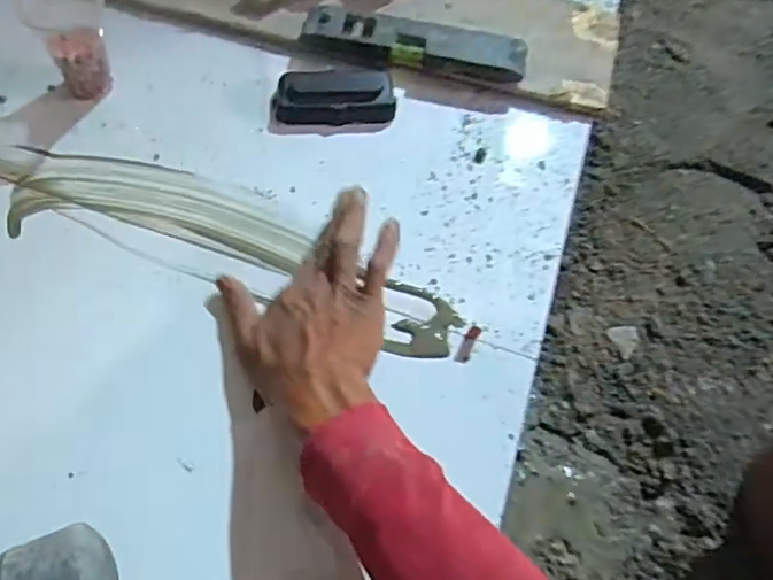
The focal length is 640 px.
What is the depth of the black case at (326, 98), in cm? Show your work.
Edges: (272, 98), (396, 98)
True size ≈ 11.3 cm
Size in pixels = 396 - 272 = 124 px
Depth = focal length · true size / size in pixels = 640 · 11.3 / 124 = 58.3 cm
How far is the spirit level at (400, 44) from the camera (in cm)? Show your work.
Edges: (303, 25), (527, 63)
True size ≈ 21.4 cm
Size in pixels = √((527 - 303)² + (63 - 25)²) = 227 px
Depth = focal length · true size / size in pixels = 640 · 21.4 / 227 = 60.3 cm
